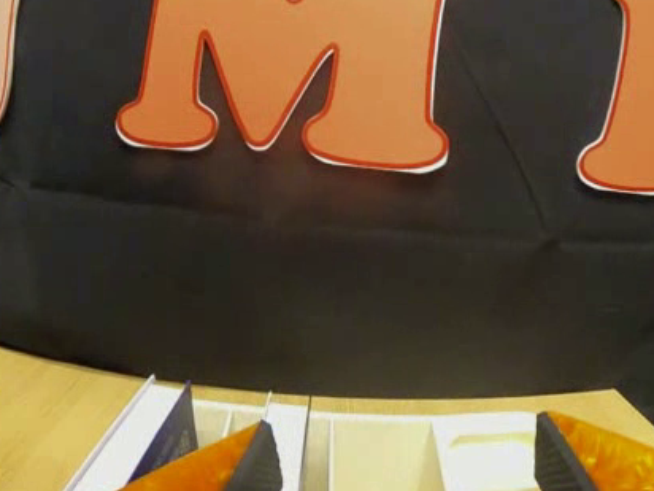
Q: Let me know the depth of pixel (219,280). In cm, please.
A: It's 61 cm away.
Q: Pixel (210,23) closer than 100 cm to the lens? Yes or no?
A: yes
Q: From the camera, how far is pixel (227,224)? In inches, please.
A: It's roughly 23 in from the lens.
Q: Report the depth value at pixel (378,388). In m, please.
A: Approximately 0.67 m.
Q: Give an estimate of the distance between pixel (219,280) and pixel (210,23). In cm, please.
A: Just about 34 cm.
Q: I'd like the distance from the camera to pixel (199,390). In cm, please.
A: 69 cm from the camera.
